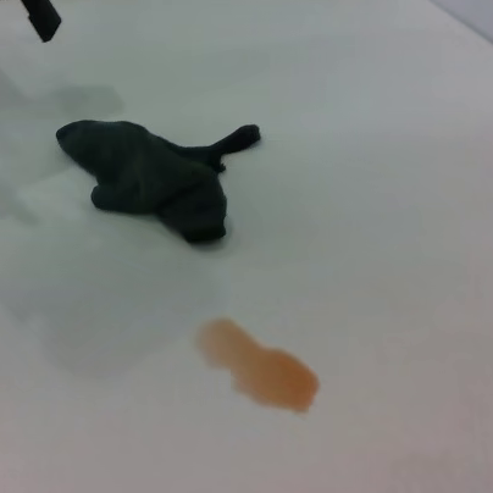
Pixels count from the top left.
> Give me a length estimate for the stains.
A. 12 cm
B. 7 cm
B. 7 cm
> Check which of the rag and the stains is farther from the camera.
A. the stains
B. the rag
B. the rag
